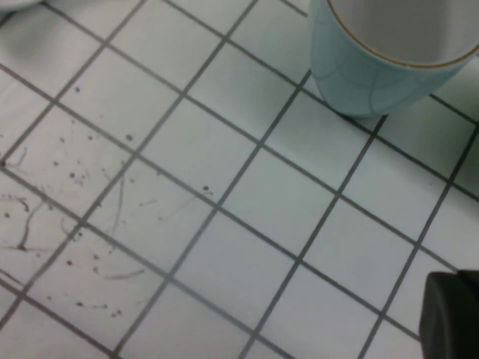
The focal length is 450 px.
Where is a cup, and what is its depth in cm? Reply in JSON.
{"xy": [388, 60], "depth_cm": 17.3}
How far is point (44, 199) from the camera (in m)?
0.212
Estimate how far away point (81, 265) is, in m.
0.206
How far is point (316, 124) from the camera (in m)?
0.245
